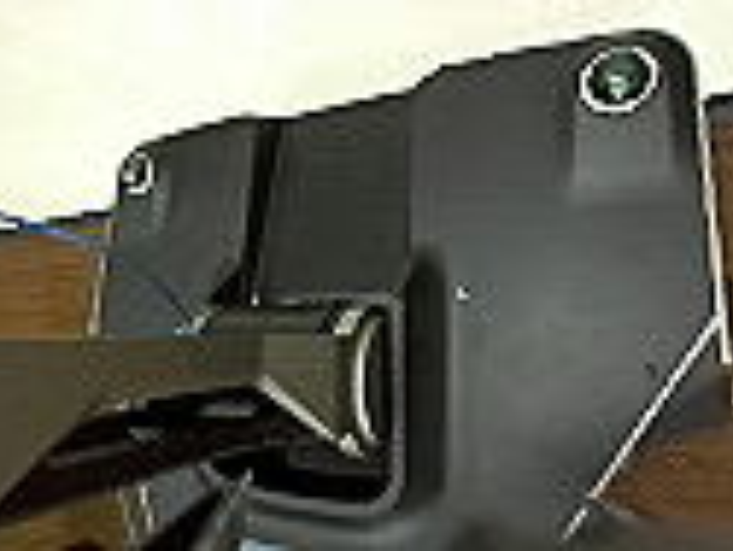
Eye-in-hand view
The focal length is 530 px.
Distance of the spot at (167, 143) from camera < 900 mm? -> Yep
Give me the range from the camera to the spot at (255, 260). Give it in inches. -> 22.8 in
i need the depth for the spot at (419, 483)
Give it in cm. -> 44.6 cm
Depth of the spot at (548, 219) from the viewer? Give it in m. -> 0.449 m
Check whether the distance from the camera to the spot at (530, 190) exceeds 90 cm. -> Nope
